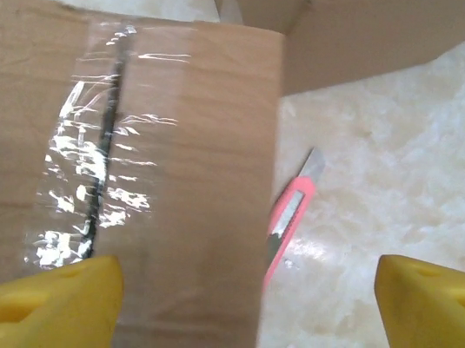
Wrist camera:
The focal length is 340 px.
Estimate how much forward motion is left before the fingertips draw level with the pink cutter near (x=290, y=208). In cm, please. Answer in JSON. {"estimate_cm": 19.5}
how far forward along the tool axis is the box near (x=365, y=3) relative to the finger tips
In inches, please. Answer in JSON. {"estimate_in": 5.3}
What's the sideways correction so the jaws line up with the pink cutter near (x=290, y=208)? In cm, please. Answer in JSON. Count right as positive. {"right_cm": 4.1}
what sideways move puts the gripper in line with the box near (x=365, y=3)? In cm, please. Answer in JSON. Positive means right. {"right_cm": 6.6}
